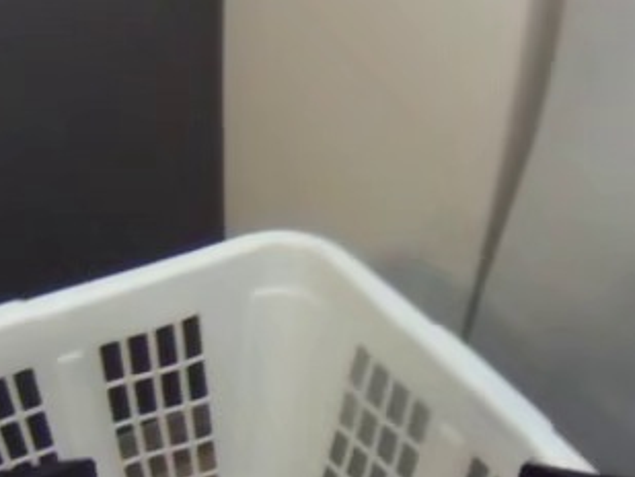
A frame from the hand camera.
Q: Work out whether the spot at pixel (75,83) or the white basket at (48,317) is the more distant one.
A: The spot at pixel (75,83) is the more distant one.
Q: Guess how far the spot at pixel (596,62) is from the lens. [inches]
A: Close to 21.2 inches.
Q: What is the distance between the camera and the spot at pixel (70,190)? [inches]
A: Somewhere near 38.8 inches.
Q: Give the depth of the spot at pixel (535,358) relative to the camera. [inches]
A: I'd estimate 26.0 inches.
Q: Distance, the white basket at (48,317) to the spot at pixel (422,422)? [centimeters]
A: ~25.4 centimeters
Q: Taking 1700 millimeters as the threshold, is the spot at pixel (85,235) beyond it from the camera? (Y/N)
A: N.
